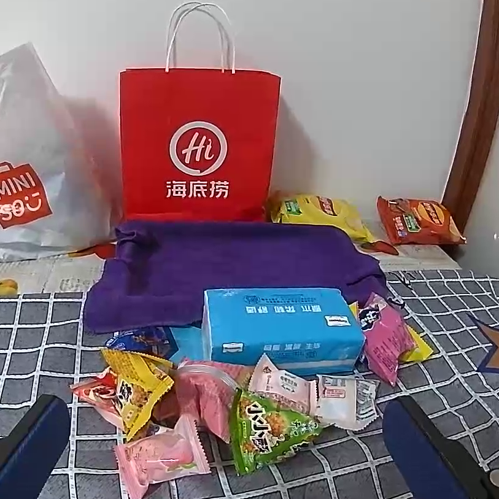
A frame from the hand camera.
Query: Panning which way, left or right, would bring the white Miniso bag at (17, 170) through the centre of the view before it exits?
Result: Left
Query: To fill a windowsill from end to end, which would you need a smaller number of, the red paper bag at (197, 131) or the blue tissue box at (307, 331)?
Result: The red paper bag
